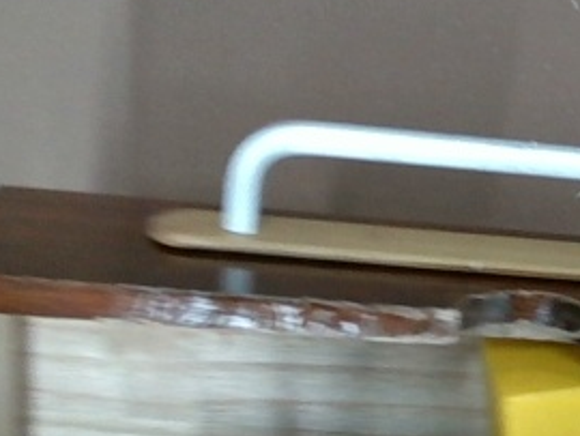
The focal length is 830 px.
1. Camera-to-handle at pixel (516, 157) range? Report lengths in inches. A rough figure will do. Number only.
9
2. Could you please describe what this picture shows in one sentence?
The slightly blurry close-up shows a white or silvery bent bar rising from a tan strip with a rounded end on a glossy dark brown surface with a rough, chipped edge, with something yellow at the lower right.
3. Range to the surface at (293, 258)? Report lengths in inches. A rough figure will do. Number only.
9
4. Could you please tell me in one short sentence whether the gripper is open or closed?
I can't tell, because no gripper fingers can be clearly made out in this photo.
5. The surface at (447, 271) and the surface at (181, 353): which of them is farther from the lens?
surface at (181, 353)
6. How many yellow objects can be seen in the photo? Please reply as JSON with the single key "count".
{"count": 1}
